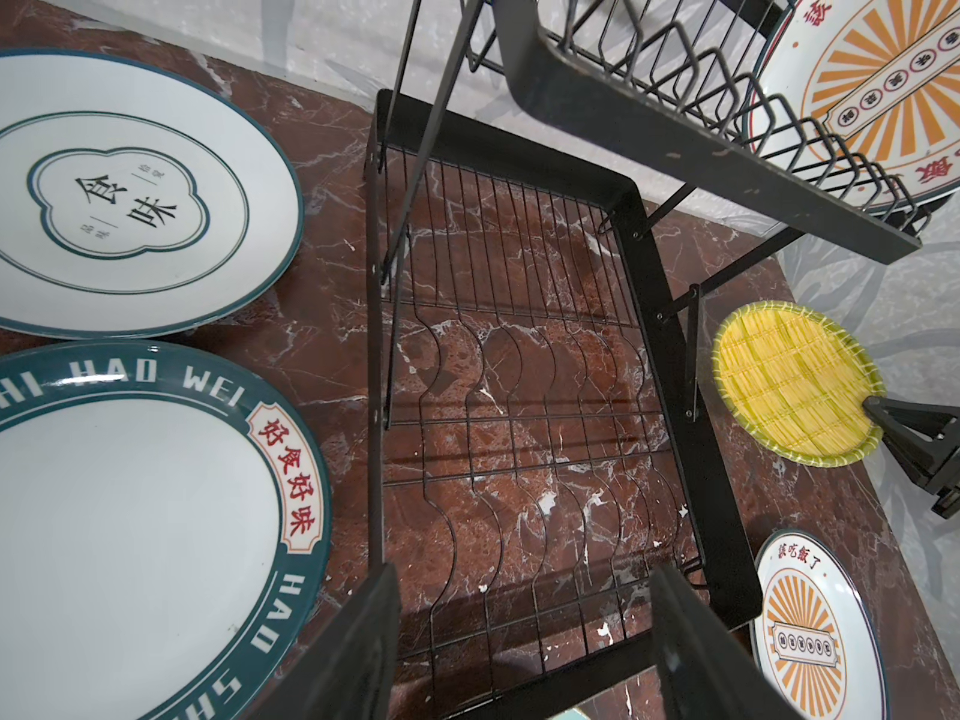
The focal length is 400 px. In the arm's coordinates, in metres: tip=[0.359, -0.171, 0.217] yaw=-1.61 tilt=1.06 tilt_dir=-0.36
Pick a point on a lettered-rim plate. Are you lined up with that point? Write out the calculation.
Lettered-rim plate: pixel (146, 371)
Going straight down, the gripper lands at: (371, 592)
Gap right in the picture ≈ -0.142 m
Gap up in the picture ≈ 0.103 m
Picture right, in the arm's axes = (cos(yaw), sin(yaw)) = (cos(-1.61), sin(-1.61)) = (-0.039, -0.999)
Picture up, in the arm's axes = (-sin(yaw), cos(yaw)) = (0.999, -0.039)
Move = gap right × picture right + gap up × picture up = -0.142 × (-0.039, -0.999) + 0.103 × (0.999, -0.039) = (0.108, 0.138) m
Goal = tip + move = (0.359, -0.171) + (0.108, 0.138) = (0.467, -0.033) m
Length of the move = √(0.108² + 0.138²) = 0.175 m
Lined up (within 0.02 m)? 0.175 ≥ 0.02, so no
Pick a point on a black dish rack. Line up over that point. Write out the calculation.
Black dish rack: pixel (510, 251)
Going straight down, the gripper lands at: (371, 592)
Gap right in the picture ≈ 0.086 m
Gap up in the picture ≈ 0.293 m
Picture right, in the arm's axes = (cos(yaw), sin(yaw)) = (cos(-1.61), sin(-1.61)) = (-0.039, -0.999)
Picture up, in the arm's axes = (-sin(yaw), cos(yaw)) = (0.999, -0.039)
Move = gap right × picture right + gap up × picture up = 0.086 × (-0.039, -0.999) + 0.293 × (0.999, -0.039) = (0.289, -0.097) m
Goal = tip + move = (0.359, -0.171) + (0.289, -0.097) = (0.648, -0.268) m
Length of the move = √(0.289² + (-0.097)²) = 0.305 m
Lined up before moving (within 0.02 m)? 0.305 ≥ 0.02, so no
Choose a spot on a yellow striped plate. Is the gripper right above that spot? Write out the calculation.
Yellow striped plate: pixel (794, 373)
Going straight down, the gripper lands at: (371, 592)
Gap right in the picture ≈ 0.388 m
Gap up in the picture ≈ 0.194 m
Picture right, in the arm's axes = (cos(yaw), sin(yaw)) = (cos(-1.61), sin(-1.61)) = (-0.039, -0.999)
Picture up, in the arm's axes = (-sin(yaw), cos(yaw)) = (0.999, -0.039)
Move = gap right × picture right + gap up × picture up = 0.388 × (-0.039, -0.999) + 0.194 × (0.999, -0.039) = (0.179, -0.395) m
Goal = tip + move = (0.359, -0.171) + (0.179, -0.395) = (0.538, -0.566) m
Length of the move = √(0.179² + (-0.395)²) = 0.434 m
Lined up (within 0.02 m)? 0.434 ≥ 0.02, so no
